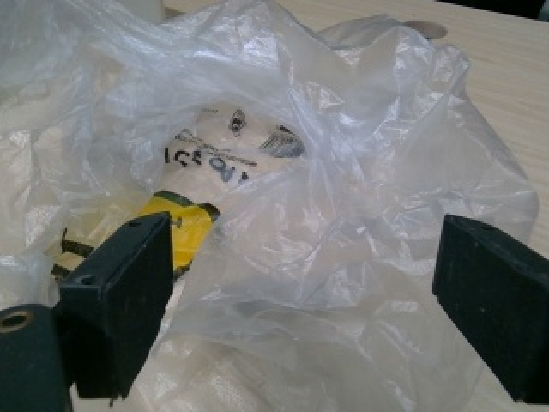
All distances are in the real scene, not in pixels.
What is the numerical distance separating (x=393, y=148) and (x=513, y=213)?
3.77 inches

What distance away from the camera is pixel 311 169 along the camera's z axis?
228 mm

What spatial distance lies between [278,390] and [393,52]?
0.200 m

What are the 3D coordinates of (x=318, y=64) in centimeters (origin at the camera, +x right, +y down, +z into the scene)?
(2.8, -9.1, 24.0)

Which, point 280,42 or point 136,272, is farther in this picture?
point 280,42

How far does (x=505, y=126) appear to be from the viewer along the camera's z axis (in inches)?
10.90

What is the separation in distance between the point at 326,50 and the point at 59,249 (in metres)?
0.193

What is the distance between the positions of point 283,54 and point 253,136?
6.3 cm

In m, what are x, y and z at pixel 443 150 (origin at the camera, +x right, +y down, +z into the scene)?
(0.087, -0.029, 0.194)

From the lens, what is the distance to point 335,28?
0.273m

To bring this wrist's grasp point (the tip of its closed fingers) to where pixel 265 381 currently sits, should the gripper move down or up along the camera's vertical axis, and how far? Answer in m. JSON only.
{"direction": "down", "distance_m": 0.069}

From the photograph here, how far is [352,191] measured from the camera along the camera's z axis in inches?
8.57

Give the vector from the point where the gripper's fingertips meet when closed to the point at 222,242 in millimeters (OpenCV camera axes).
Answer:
(-35, 14, 91)

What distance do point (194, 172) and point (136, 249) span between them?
0.182m

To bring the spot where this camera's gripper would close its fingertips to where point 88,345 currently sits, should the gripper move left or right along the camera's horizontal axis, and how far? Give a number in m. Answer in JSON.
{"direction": "left", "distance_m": 0.039}

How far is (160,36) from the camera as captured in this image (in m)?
0.252

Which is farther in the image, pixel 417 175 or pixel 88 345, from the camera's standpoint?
pixel 417 175

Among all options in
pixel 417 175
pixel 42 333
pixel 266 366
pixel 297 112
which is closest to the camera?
pixel 42 333

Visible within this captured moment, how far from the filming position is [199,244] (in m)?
0.206

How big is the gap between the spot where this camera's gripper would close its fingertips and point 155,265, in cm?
4.5

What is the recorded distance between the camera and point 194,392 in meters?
0.159

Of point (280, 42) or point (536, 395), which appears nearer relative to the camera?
point (536, 395)

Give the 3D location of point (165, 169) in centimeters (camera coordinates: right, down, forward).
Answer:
(-7.5, -2.5, 25.5)

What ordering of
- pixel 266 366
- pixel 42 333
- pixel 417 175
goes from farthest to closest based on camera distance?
pixel 417 175 → pixel 266 366 → pixel 42 333

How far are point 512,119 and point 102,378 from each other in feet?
1.035

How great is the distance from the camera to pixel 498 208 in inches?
5.88

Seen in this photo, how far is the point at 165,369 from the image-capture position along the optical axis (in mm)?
165
